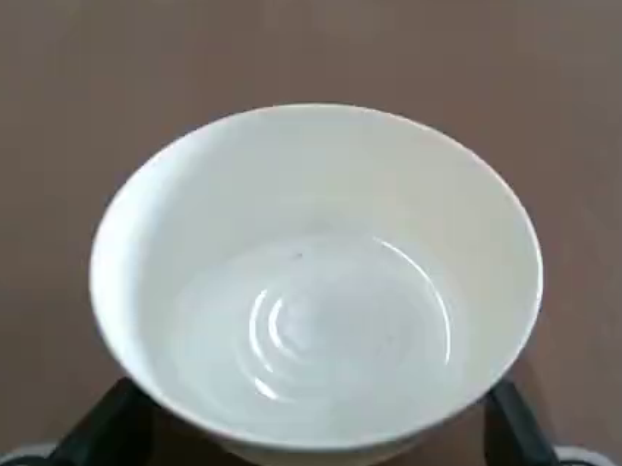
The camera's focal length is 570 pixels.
Q: Depth estimate for the glossy round white bowl located at (317, 283), please. Give it in inches. Format: JSON
A: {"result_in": 7.6}
Q: Compare the depth of the spot at (515, 128) and the spot at (41, 15); which is closer to the camera? Format: JSON
A: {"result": "spot at (515, 128)"}
Q: How far is the spot at (179, 315) from me, looking through this camera? Give it in inches. Format: JSON
A: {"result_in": 7.0}
